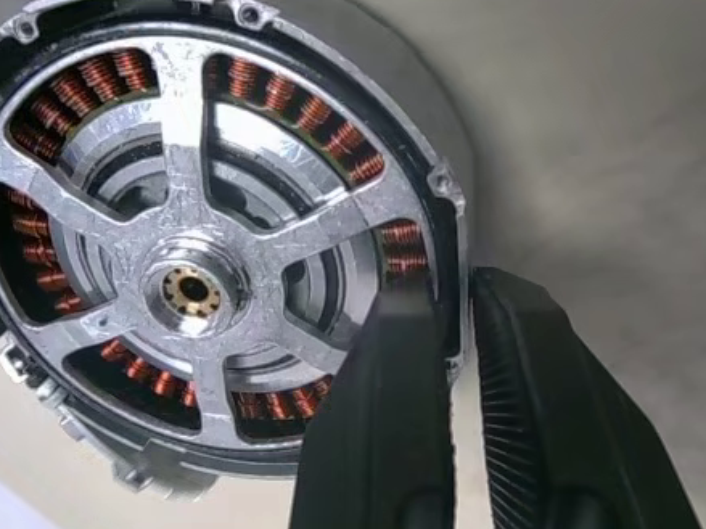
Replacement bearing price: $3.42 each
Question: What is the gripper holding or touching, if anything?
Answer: The gripper's jaws are on either side of the rim of a round metal motor part, and they seem to be gripping it.

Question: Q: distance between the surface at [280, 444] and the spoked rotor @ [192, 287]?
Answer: 36 millimetres

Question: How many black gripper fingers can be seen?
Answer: There are two black gripper fingers in view.

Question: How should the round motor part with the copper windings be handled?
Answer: Hold it firmly by its solid outer rim and avoid pressing on or scratching the copper windings.

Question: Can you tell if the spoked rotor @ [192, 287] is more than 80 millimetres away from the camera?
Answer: yep

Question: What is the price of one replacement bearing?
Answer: $3.42

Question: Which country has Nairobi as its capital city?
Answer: Nairobi is the capital city of Kenya.

